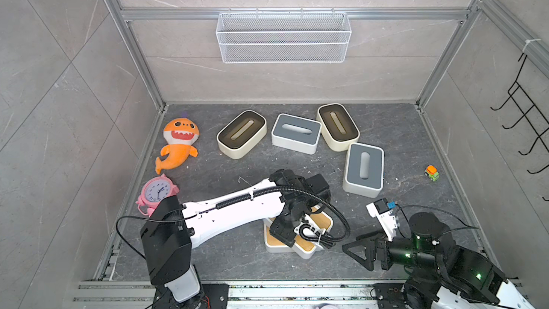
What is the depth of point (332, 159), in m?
1.047
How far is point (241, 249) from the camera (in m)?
0.836
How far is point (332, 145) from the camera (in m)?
1.036
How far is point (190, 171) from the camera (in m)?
1.012
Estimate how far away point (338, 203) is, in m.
0.933
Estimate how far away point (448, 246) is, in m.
0.532
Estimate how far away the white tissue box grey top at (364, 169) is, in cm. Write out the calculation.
Physical size ≈ 13.4 cm
Opposite edges: (345, 166), (384, 172)
Size in the image = √((384 − 345)² + (172 − 166)²) = 39 px
Focal length ≈ 270 px
Distance = focal length × physical size ÷ size in the image = 270 × 13.4 ÷ 39 = 92.8 cm
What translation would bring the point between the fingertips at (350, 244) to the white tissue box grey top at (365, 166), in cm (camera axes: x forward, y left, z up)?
31.0, -13.5, 15.1
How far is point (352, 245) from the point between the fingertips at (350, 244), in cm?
6.1
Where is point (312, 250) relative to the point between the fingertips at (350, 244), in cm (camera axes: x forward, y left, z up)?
3.6, 9.0, -3.2
